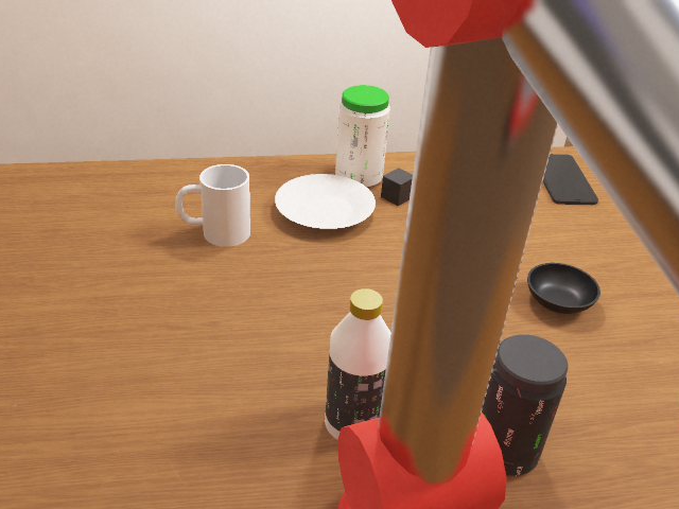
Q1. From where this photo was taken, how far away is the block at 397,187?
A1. ~1.12 m

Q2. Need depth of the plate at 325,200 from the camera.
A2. ~1.13 m

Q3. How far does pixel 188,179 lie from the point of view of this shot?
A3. ~1.16 m

